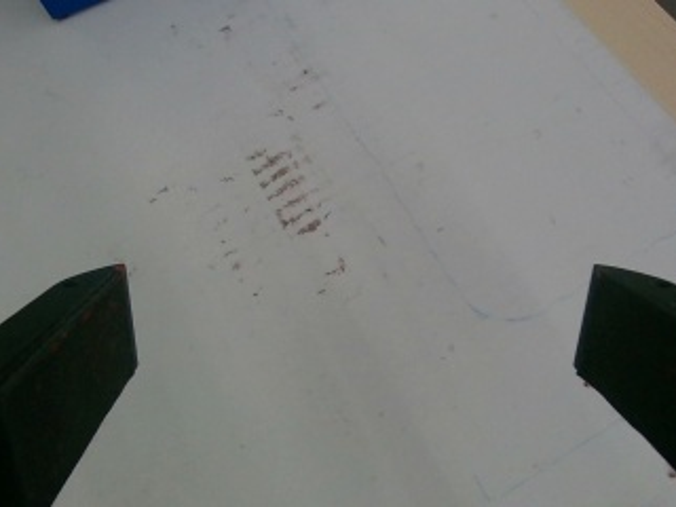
- camera-nearest of point (x=94, y=406) and point (x=273, y=345): point (x=94, y=406)
- extra camera distance point (x=432, y=440) compared to point (x=636, y=298) (meters): 0.185
- estimated depth of the bare white sheet seen at (x=453, y=127) (meters): 0.332
- depth reading for point (x=508, y=301) (meters): 0.293
- depth at point (x=195, y=440) (meters): 0.260
- measured depth of point (x=408, y=442) (meters): 0.265
- measured distance point (x=94, y=406) to the bare white sheet seen at (x=453, y=127) (meters): 0.306
